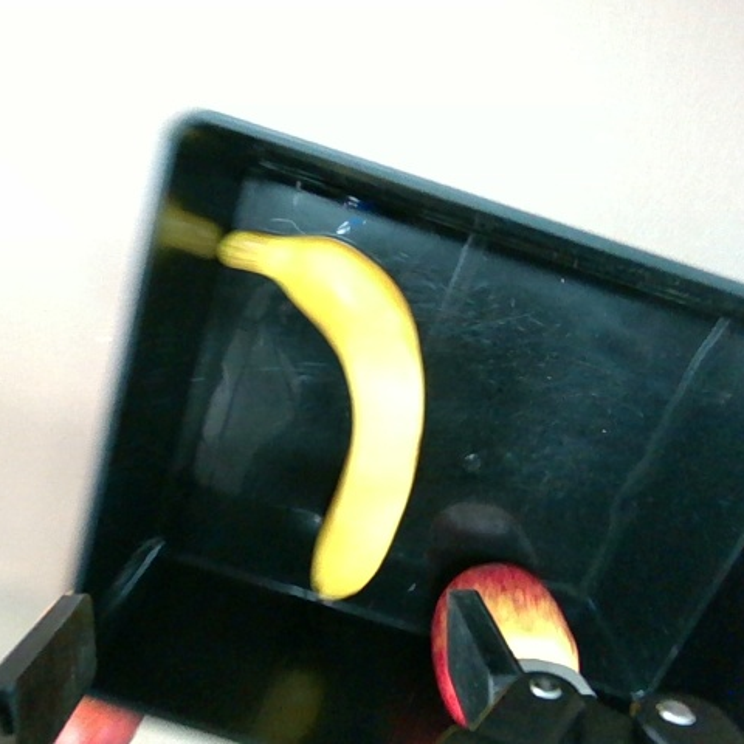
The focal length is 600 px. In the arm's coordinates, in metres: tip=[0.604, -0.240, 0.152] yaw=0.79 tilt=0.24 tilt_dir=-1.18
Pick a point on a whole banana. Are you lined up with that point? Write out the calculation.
Whole banana: pixel (366, 427)
Going straight down, the gripper lands at: (319, 406)
Gap right in the image ≈ 0.025 m
Gap up in the image ≈ 0.005 m, ignoring height (the point only appears below the landing spot because of the viewpoint)
Image right, in the arm's axes = (cos(yaw), sin(yaw)) = (cos(0.79), sin(0.79)) = (0.704, 0.710)
Image up, in the arm's axes = (-sin(yaw), cos(yaw)) = (-0.710, 0.704)
Move = gap right × image right + gap up × image up = 0.025 × (0.704, 0.710) + 0.005 × (-0.710, 0.704) = (0.014, 0.021) m
New position = tip + move = (0.604, -0.240) + (0.014, 0.021) = (0.618, -0.219) m
Distance to move = √(0.014² + 0.021²) = 0.025 m
Lined up (within 0.02 m)? 0.025 ≥ 0.02, so no
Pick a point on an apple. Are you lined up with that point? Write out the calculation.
Apple: pixel (516, 613)
Going straight down, the gripper lands at: (319, 406)
Gap right in the image ≈ 0.096 m
Gap up in the image ≈ -0.085 m
Image right, in the arm's axes = (cos(yaw), sin(yaw)) = (cos(0.79), sin(0.79)) = (0.704, 0.710)
Image up, in the arm's axes = (-sin(yaw), cos(yaw)) = (-0.710, 0.704)
Move = gap right × image right + gap up × image up = 0.096 × (0.704, 0.710) + (-0.085) × (-0.710, 0.704) = (0.128, 0.008) m
New position = tip + move = (0.604, -0.240) + (0.128, 0.008) = (0.732, -0.232) m
Distance to move = √(0.128² + 0.008²) = 0.128 m
Lined up (within 0.02 m)? 0.128 ≥ 0.02, so no
